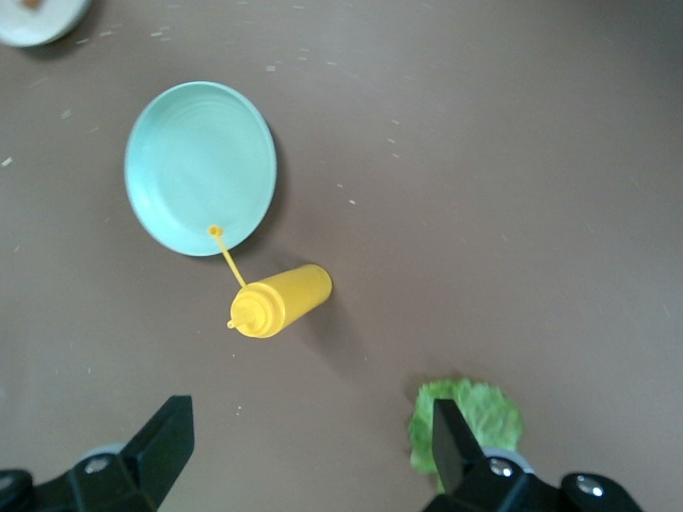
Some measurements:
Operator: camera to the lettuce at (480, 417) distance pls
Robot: 0.423 m from the camera.
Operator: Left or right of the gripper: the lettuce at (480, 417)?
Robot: Right, as far as I can tell.
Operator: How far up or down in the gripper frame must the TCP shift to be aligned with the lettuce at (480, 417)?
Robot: Around 0.134 m down, I think.
